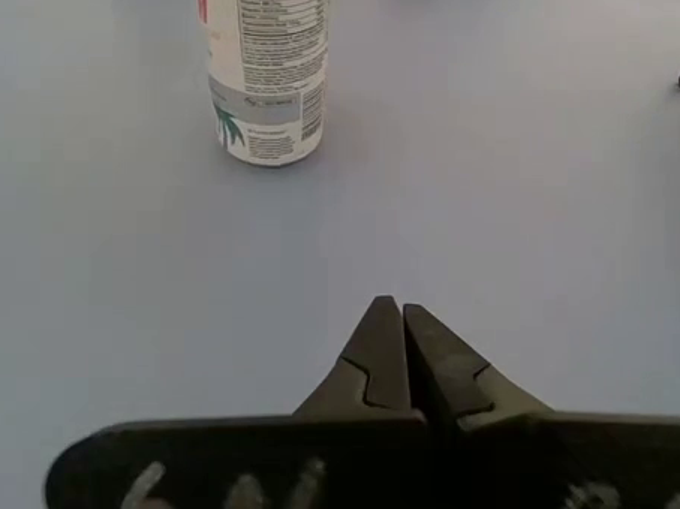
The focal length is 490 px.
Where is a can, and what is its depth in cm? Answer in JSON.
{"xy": [264, 6], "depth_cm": 18.7}
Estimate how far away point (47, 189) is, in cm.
23.2
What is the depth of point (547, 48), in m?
0.358
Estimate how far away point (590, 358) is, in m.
0.207
